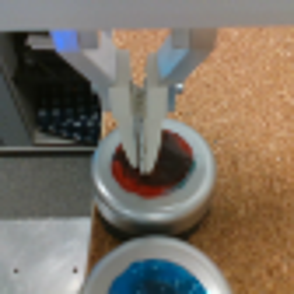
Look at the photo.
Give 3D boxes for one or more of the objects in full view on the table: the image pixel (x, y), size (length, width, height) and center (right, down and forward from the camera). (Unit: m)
1. round silver metal tin: [127, 211]; [0.065, 0.057, 0.041]; [0.004, 0.023, 0.205] m

